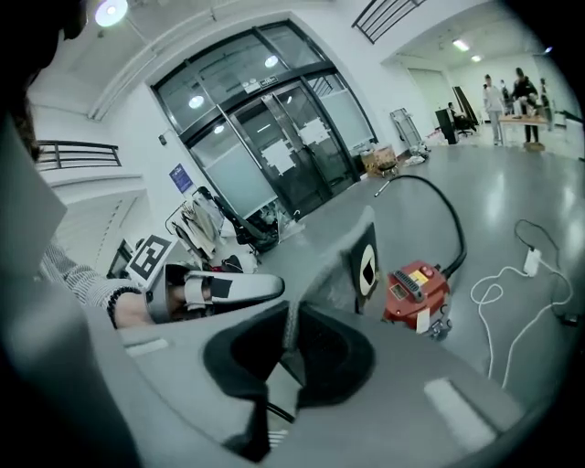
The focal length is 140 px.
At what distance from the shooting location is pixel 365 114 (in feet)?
7.484

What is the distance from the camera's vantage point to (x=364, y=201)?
1.948 meters

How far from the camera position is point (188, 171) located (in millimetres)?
1881

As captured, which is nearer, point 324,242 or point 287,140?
point 324,242

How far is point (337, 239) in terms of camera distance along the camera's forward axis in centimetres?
159.8

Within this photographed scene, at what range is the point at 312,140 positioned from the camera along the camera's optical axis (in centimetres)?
236.0

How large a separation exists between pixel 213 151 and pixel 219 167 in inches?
13.83

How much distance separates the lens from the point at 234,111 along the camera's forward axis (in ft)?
6.291

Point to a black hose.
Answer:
[457,225]

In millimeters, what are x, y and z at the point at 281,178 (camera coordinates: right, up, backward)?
(-218, 1061, -2519)

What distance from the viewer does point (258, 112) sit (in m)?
2.037

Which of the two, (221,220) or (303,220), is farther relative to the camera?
(303,220)

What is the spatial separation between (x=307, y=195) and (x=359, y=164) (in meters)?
1.404

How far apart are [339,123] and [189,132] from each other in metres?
2.944

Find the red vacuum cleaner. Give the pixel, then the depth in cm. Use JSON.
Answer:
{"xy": [416, 291], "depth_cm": 32.1}

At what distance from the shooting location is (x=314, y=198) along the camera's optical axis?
2.744 meters

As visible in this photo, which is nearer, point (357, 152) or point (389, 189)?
point (389, 189)

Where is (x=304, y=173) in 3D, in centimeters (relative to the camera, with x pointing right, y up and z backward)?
(22.1, 118.9, -254.9)

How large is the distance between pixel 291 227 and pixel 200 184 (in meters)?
1.743
